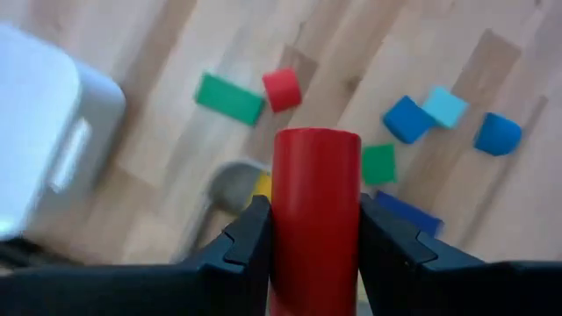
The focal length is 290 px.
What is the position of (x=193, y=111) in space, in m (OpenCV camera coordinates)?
(-0.088, -0.048, 0.276)

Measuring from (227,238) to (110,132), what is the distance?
0.807 feet

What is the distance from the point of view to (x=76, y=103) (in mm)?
203

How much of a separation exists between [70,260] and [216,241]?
0.299m

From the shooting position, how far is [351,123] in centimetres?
28.6

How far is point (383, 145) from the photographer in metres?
0.271

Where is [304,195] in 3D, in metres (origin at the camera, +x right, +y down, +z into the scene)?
(0.006, 0.010, 0.083)

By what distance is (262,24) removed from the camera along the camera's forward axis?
0.273 metres

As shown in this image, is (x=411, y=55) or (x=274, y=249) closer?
(x=274, y=249)

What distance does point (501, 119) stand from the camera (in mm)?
285

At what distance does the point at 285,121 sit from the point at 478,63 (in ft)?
0.676

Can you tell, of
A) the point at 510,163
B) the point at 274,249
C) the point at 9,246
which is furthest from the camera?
the point at 510,163

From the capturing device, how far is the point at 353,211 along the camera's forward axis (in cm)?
8.7

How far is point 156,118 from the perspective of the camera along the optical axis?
275 millimetres

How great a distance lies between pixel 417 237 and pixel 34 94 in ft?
0.845

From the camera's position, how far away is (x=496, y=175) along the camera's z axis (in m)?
0.299

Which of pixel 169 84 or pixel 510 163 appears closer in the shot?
pixel 169 84

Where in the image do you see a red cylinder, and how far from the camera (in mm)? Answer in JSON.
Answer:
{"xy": [317, 211], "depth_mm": 82}
